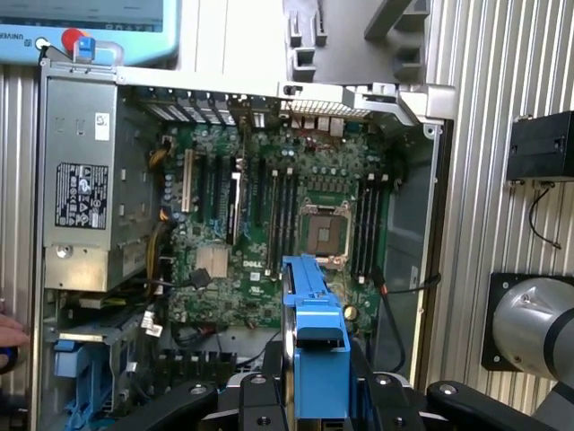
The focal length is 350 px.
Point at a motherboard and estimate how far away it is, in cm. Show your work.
Location: (254, 197)
Edge pixels: (271, 327), (278, 127)
Size in pixels = √((278 − 271)² + (327 − 127)²) = 200 px
Actual size ≈ 29.2 cm
Distance from the camera = focal length × actual size / size in pixels = 350 × 29.2 / 200 = 51.1 cm
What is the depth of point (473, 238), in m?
0.55
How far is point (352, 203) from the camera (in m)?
0.52
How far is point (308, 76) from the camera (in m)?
0.50
